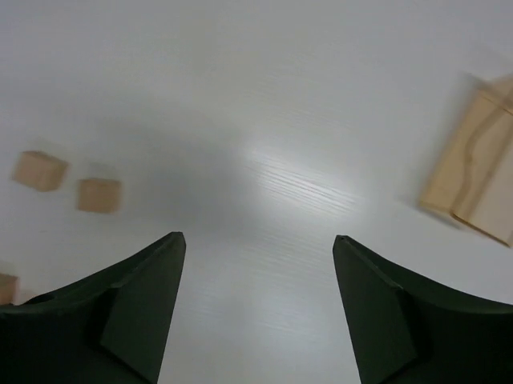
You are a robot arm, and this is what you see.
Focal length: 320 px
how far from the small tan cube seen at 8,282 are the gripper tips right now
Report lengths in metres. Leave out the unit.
0.307

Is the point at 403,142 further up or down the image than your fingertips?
up

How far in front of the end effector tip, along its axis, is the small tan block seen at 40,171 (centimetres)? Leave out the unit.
12.6

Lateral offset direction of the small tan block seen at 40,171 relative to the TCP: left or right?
left

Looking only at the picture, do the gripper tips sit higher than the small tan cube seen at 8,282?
yes

